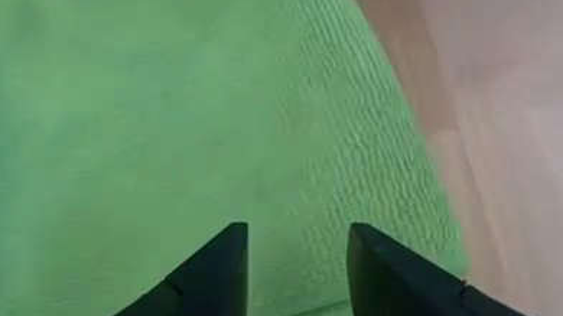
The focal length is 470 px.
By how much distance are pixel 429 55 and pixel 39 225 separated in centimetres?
14.8

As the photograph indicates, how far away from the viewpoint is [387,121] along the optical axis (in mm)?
143

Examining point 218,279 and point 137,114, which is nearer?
point 218,279

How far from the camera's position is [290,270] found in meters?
0.14

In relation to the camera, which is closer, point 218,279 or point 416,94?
point 218,279

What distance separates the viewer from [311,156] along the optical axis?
14.5 centimetres

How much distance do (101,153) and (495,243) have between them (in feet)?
0.43

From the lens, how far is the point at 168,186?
15.5cm

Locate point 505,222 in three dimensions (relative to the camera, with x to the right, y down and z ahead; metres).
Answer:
(0.069, 0.020, 0.146)

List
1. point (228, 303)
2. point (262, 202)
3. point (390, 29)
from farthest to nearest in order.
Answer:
point (390, 29) → point (262, 202) → point (228, 303)

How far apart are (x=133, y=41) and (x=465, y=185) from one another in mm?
128

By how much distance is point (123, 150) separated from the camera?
16.1 cm

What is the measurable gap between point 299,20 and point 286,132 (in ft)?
0.13

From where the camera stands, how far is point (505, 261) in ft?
0.47

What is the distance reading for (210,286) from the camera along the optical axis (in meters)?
0.07

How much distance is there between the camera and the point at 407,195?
0.447 ft

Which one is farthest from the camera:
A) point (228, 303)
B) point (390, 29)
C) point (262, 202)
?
point (390, 29)

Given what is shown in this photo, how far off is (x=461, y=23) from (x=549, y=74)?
0.03 m

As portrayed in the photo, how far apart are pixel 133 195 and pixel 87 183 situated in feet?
0.06

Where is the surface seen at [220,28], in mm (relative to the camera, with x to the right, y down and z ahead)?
(-22, -47, 168)

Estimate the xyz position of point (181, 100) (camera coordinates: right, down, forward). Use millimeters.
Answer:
(-36, -20, 164)

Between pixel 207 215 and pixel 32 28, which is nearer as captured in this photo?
pixel 207 215

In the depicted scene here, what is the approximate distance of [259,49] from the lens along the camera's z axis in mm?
161
